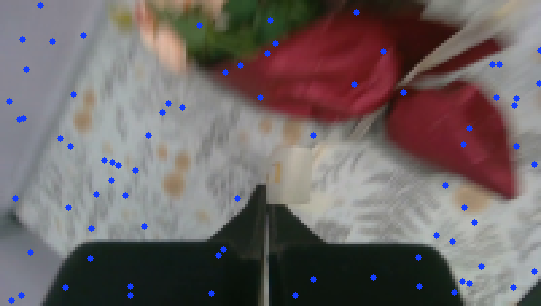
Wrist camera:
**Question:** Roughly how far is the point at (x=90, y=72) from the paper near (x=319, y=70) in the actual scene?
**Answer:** ~40.5 cm

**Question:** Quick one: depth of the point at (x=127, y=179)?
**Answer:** ~45.0 cm

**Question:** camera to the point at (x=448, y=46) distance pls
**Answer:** ~25.1 cm

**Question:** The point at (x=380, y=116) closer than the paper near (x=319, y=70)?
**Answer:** No

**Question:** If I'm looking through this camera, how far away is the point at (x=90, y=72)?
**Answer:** ~45.6 cm

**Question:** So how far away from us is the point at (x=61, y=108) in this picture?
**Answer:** ~47.4 cm

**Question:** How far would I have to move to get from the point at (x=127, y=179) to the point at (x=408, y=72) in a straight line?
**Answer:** ~43.5 cm

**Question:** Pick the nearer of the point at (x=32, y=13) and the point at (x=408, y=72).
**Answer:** The point at (x=408, y=72)

